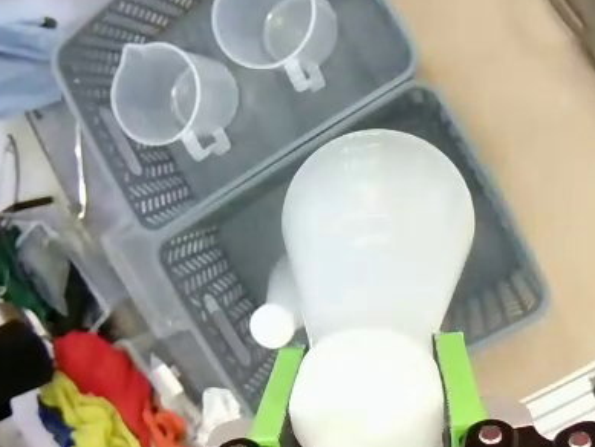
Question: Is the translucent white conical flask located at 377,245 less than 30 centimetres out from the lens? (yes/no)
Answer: Yes

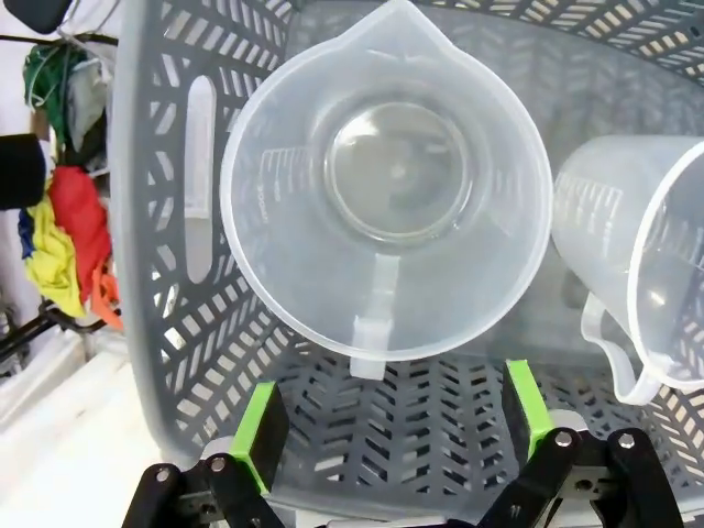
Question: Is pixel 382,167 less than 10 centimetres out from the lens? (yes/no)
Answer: No

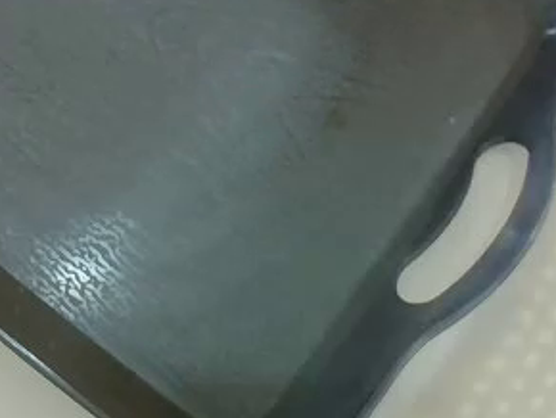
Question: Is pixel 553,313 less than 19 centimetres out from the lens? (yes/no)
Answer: No

